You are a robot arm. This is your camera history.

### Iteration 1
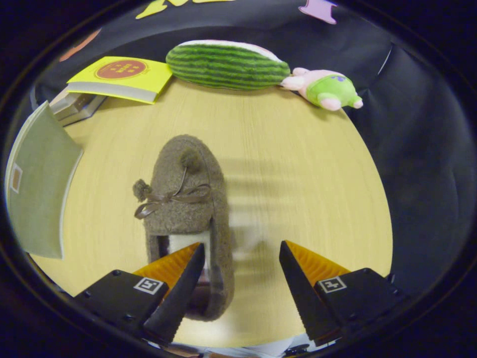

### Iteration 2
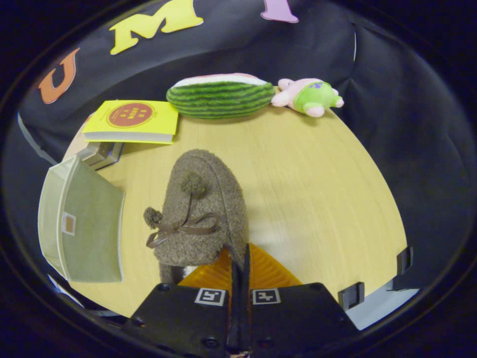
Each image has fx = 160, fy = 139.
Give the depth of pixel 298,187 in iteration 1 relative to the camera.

Roughly 0.237 m.

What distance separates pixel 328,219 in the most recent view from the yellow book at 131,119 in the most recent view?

I'd say 0.541 m.

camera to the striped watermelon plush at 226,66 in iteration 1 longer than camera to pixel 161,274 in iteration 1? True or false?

true

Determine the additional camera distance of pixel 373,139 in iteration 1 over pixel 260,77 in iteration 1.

Depth difference is 0.249 m.

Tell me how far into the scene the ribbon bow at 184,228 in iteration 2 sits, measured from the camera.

I'd estimate 0.118 m.

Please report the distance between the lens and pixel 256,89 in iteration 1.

Around 0.318 m.

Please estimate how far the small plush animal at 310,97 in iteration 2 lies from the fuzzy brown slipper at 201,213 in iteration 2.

Around 0.392 m, point to point.

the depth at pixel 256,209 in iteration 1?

It's 0.214 m away.

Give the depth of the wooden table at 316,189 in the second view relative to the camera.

I'd estimate 0.303 m.

